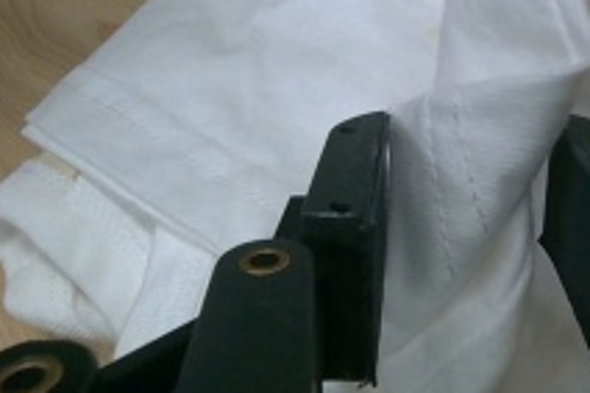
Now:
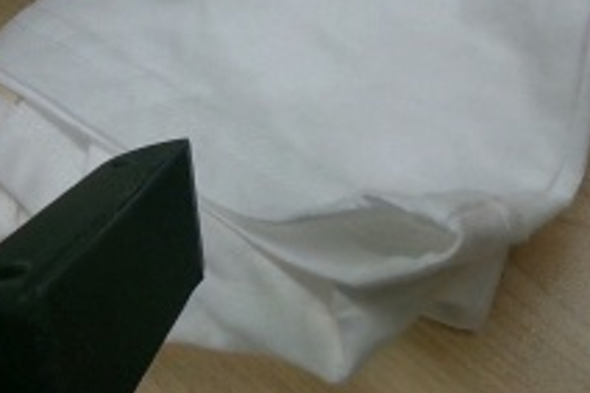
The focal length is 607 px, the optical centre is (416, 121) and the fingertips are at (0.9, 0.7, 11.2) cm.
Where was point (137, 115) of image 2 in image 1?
[199, 189]
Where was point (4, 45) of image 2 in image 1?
[53, 109]
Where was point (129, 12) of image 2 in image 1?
[182, 70]
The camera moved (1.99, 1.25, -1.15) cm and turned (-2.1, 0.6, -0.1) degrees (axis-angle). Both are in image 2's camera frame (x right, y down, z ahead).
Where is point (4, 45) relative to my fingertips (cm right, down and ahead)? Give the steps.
In image 1: (53, 109)
Lens distortion: small
Corrected for the turn = (53, 109) rotated by (2.1, -0.6, 0.1) degrees = (44, 86)
Parallax in y = 86 - 45 = 41 px
Pixels from centre = 86 - 121 = -35 px
Depth = (focal length * move down - pixels from centre * move ahead) / parallax = (607 * 1.25 - (-35) * (-1.15)) / 41 = (758.75 - 40.25) / 41 = 718.5 / 41 = 17.5 cm
Right of the camera = (x - centre x) * depth / focal length = (4 - 416) * 17.5 / 607 = -11.9 cm
Down from the camera = (y - centre y) * depth / focal length = (45 - 121) * 17.5 / 607 = -2.2 cm
Offset = (right, down, depth) - fingertips = (-11.9, -2.2, 17.5) - (0.9, 0.7, 11.2) = (-12.8, -2.9, 6.3) cm
Would the fingertips close on that exact spot? no
